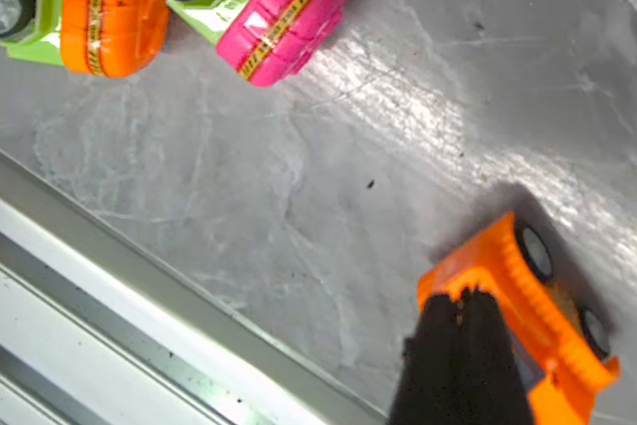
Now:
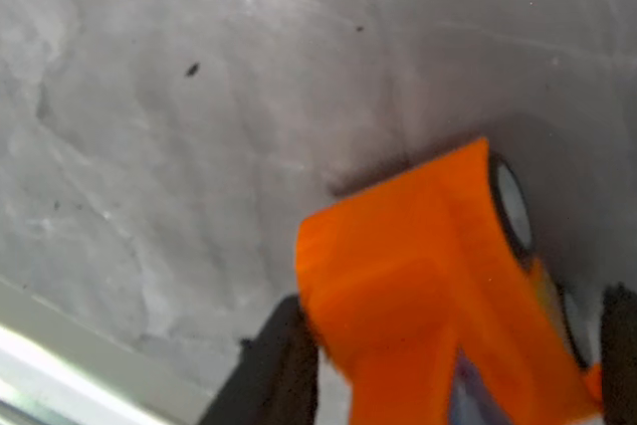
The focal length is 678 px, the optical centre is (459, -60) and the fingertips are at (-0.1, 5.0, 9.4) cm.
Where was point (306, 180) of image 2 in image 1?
[435, 251]
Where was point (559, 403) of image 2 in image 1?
[591, 378]
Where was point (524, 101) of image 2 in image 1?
[559, 194]
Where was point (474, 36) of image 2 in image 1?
[525, 156]
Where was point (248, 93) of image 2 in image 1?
[401, 198]
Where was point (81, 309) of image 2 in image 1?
[302, 347]
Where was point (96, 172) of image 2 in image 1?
[316, 252]
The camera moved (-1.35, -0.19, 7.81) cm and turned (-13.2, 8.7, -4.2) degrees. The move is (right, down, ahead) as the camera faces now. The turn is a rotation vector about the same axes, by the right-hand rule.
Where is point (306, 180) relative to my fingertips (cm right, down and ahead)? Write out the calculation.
Match in image 1: (435, 251)
Lens distortion: small, but non-square pixels can throw off triangulation
Depth by eye ≈ 10.2 cm
Right of the camera ≈ -2.3 cm
Down from the camera ≈ 3.4 cm
From the fingertips = (right, down, depth) - fingertips = (-2.3, 3.4, 10.2) - (-0.1, 5.0, 9.4) = (-2.2, -1.6, 0.8) cm
Between the fingers? maybe
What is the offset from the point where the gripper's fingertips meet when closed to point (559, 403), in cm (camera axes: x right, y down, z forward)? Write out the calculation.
Match in image 1: (591, 378)
Lens distortion: small
With the camera's turn undone = (591, 378) rotated by (13.2, -8.7, 4.2) degrees = (455, 182)
Shift in y = 182 - 403 = -221 px
Pixels from centre = 182 - (-60) = 242 px
Depth = (focal length · move down - pixels from centre · move ahead) / shift = (678 · (-0.19) - 242 · 7.81) / (-221) = (-128.82 - 1890.02) / (-221) = -2018.84 / (-221) = 9.1 cm
Right of the camera ≈ 1.4 cm
Down from the camera ≈ 5.9 cm
From the fingertips = (right, down, depth) - fingertips = (1.4, 5.9, 9.1) - (-0.1, 5.0, 9.4) = (1.5, 0.9, -0.3) cm
Between the fingers? yes
